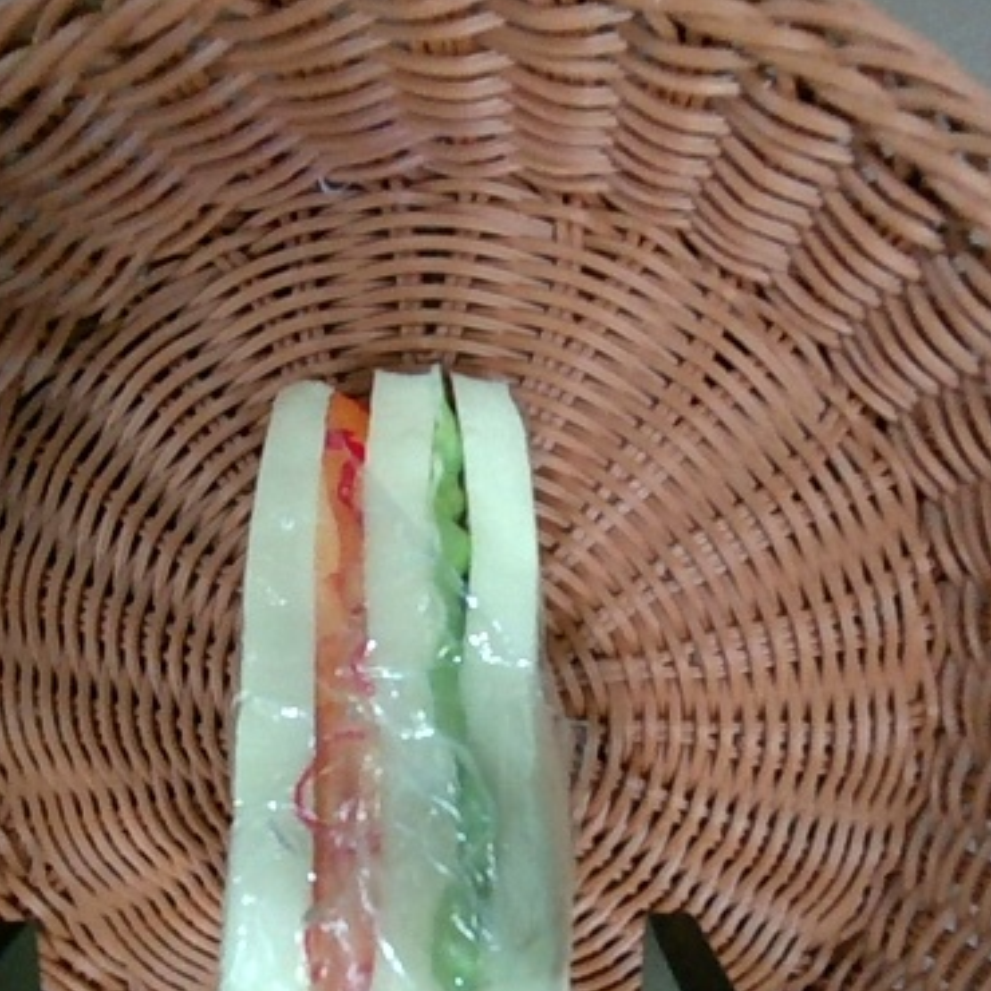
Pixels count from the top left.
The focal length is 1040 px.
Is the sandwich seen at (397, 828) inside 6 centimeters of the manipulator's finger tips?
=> Yes
